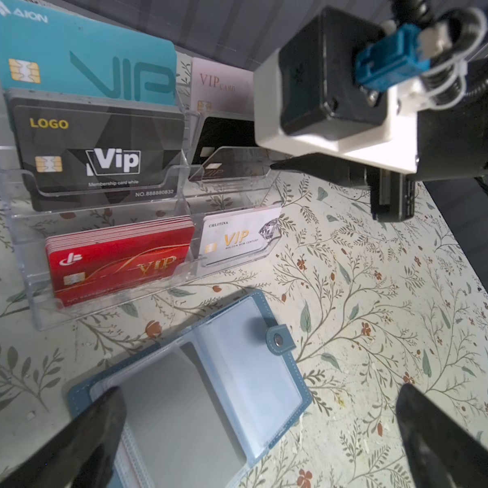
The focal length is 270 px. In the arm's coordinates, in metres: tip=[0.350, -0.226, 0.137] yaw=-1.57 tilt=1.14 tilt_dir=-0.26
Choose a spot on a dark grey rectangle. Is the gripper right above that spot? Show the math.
Dark grey rectangle: pixel (180, 417)
Spot straight below the gripper: (169, 423)
Offset right in the image ≈ 0.006 m
Offset up in the image ≈ 0.003 m
Image right, in the arm's axes = (cos(yaw), sin(yaw)) = (cos(-1.57), sin(-1.57)) = (0.001, -1.000)
Image up, in the arm's axes = (-sin(yaw), cos(yaw)) = (1.000, 0.001)
Move = offset right × image right + offset up × image up = 0.006 × (0.001, -1.000) + 0.003 × (1.000, 0.001) = (0.003, -0.006) m
New position = tip + move = (0.350, -0.226) + (0.003, -0.006) = (0.353, -0.232) m
Distance to move = √(0.003² + (-0.006)²) = 0.007 m
Lined up (within 0.02 m)? 0.007 < 0.02, so yes
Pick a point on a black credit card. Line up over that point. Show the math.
Black credit card: pixel (219, 169)
Spot straight below the gripper: (169, 423)
Offset right in the image ≈ -0.004 m
Offset up in the image ≈ 0.163 m
Image right, in the arm's axes = (cos(yaw), sin(yaw)) = (cos(-1.57), sin(-1.57)) = (0.001, -1.000)
Image up, in the arm's axes = (-sin(yaw), cos(yaw)) = (1.000, 0.001)
Move = offset right × image right + offset up × image up = -0.004 × (0.001, -1.000) + 0.163 × (1.000, 0.001) = (0.163, 0.004) m
New position = tip + move = (0.350, -0.226) + (0.163, 0.004) = (0.513, -0.222) m
Distance to move = √(0.163² + 0.004²) = 0.163 m
Lined up before the move (within 0.02 m)? 0.163 ≥ 0.02, so no
